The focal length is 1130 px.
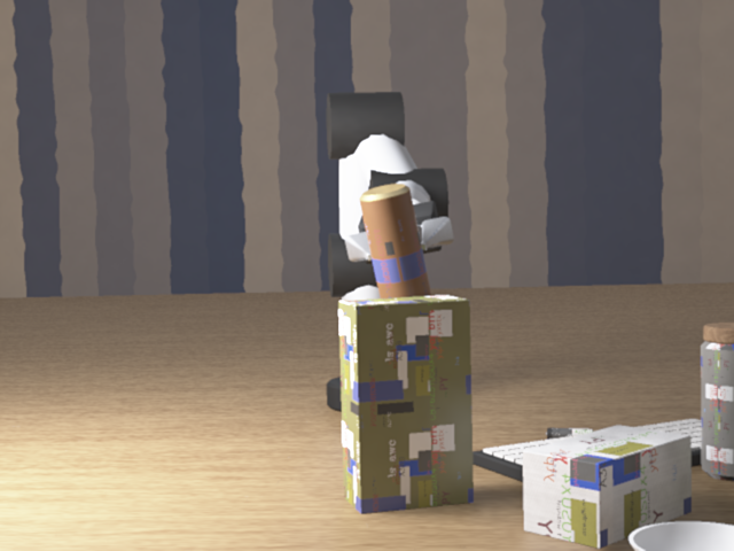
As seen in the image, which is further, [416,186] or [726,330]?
[416,186]

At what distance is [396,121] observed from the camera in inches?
55.05

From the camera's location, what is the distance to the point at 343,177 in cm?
143.8

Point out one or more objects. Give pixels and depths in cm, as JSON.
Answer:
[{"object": "box", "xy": [406, 403], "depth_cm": 98.3}, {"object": "can", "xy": [395, 241], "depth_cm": 113.4}]

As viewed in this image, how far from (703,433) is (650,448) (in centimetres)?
19.0

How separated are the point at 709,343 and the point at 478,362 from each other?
0.834 m

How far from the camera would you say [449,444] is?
3.268ft

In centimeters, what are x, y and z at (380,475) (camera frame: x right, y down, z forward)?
(1.1, 17.4, 98.0)

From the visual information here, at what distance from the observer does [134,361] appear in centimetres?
200.8

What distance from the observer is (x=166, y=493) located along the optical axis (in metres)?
1.069

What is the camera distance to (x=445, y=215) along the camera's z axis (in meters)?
1.379

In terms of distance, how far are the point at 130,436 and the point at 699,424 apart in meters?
0.656

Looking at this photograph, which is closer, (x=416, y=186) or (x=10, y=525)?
(x=10, y=525)

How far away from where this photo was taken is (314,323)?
2.576 m

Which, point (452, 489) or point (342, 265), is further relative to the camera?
point (342, 265)

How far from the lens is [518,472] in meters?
1.075

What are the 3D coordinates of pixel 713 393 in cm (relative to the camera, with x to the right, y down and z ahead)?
(32.6, 11.1, 105.8)

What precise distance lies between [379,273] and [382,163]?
27.4 cm
